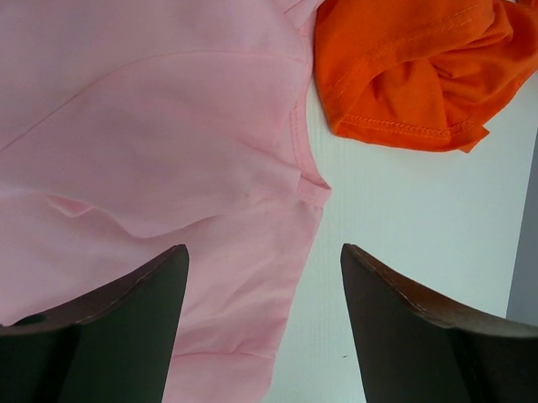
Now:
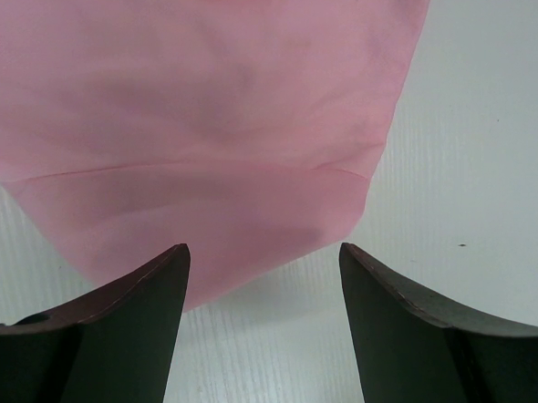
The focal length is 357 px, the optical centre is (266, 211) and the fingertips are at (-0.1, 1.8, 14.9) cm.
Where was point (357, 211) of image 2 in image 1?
[265, 387]
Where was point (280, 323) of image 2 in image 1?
out of view
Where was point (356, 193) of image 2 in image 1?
[264, 373]
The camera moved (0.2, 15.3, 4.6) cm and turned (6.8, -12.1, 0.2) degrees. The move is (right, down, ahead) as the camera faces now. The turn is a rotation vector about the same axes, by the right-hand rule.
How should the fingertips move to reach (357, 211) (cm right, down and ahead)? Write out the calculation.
In image 1: (265, 387)
Lens distortion: small
Corrected for the turn = (265, 387) rotated by (-6.8, 12.1, -0.2) degrees = (345, 448)
Shift in y = 448 - 211 = 237 px
Pixels from centre = 448 - 211 = 237 px
Depth = (focal length * move down - pixels from centre * move ahead) / shift = (357 * 15.3 - 237 * 4.6) / 237 = (5462.1 - 1090.2) / 237 = 4371.9 / 237 = 18.4 cm
Right of the camera = (x - centre x) * depth / focal length = (357 - 266) * 18.4 / 357 = 4.7 cm
Down from the camera = (y - centre y) * depth / focal length = (211 - 211) * 18.4 / 357 = 0.0 cm
From the fingertips = (right, down, depth) - fingertips = (4.7, 0.0, 18.4) - (-0.1, 1.8, 14.9) = (4.8, -1.8, 3.5) cm
If I closed now, would that point be between the fingertips? no
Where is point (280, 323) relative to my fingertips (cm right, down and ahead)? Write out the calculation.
In image 1: out of view, so can't triangulate
Depth: about 22.4 cm
Right of the camera = (x - centre x) * depth / focal length = (280 - 266) * 22.4 / 357 = 0.9 cm
Down from the camera = (y - centre y) * depth / focal length = (323 - 211) * 22.4 / 357 = 7.0 cm
From the fingertips = (right, down, depth) - fingertips = (0.9, 7.0, 22.4) - (-0.1, 1.8, 14.9) = (1.0, 5.2, 7.5) cm
If I closed now, would that point be between the fingertips? no
